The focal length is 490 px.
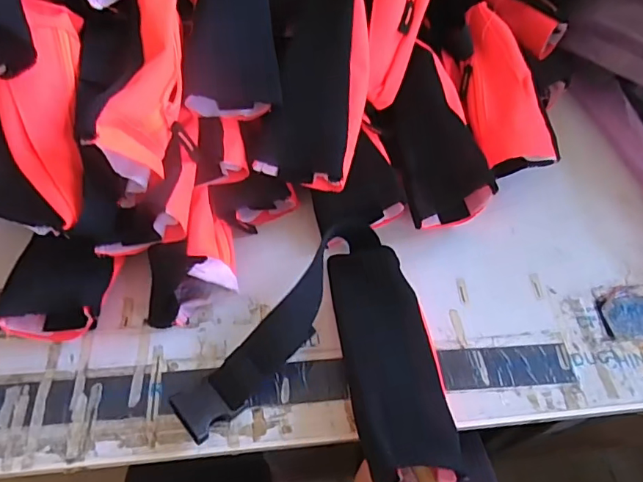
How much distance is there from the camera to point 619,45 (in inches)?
23.61

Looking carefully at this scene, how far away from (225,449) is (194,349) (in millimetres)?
97

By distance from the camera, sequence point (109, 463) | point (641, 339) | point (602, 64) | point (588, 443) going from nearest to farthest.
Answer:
1. point (109, 463)
2. point (641, 339)
3. point (602, 64)
4. point (588, 443)

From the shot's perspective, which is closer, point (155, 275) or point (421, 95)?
point (155, 275)

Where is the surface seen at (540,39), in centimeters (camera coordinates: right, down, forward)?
(27.9, -25.7, 60.9)

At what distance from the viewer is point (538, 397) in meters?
0.466

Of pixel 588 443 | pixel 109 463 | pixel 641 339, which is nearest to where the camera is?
pixel 109 463

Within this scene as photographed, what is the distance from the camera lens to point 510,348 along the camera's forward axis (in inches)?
19.16

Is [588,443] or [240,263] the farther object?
[588,443]

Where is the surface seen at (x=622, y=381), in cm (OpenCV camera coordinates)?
(29.2, 13.5, 47.3)

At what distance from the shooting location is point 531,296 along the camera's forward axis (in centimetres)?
52.1

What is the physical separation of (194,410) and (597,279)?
43.1 centimetres

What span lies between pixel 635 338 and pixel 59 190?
22.13 inches

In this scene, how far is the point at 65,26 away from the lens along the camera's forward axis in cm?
46.3

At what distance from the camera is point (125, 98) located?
0.422 metres

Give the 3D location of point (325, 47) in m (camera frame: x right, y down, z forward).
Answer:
(0.005, -0.208, 0.520)

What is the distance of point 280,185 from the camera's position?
1.733ft

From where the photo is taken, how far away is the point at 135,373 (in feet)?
1.537

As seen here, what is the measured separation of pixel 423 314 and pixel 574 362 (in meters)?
0.152

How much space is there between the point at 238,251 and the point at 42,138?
8.25 inches

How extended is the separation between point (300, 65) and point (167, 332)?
0.305 m

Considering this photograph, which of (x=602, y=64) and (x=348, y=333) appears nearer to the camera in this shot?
(x=348, y=333)

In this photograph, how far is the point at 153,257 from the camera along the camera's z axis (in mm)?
478
